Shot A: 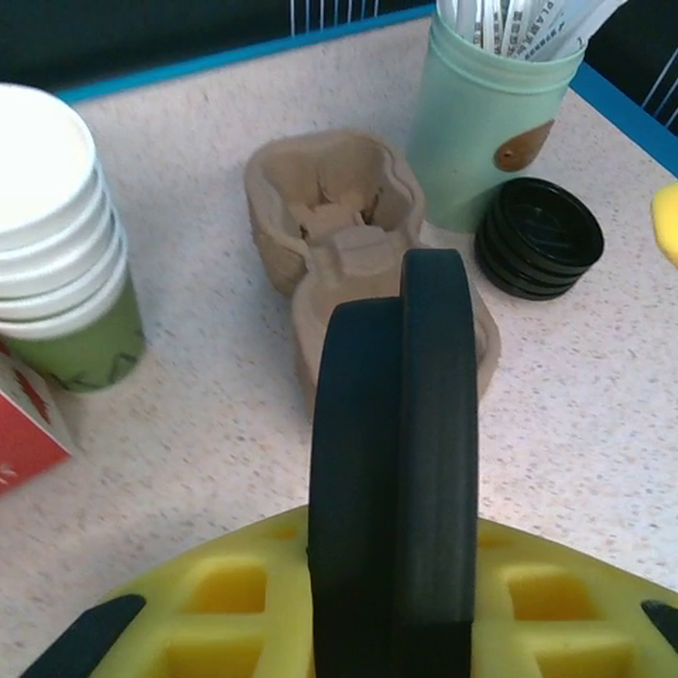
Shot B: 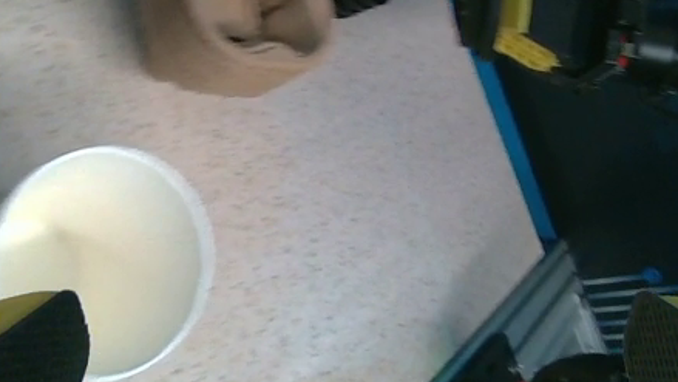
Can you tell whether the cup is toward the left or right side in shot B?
left
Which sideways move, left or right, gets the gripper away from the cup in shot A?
left
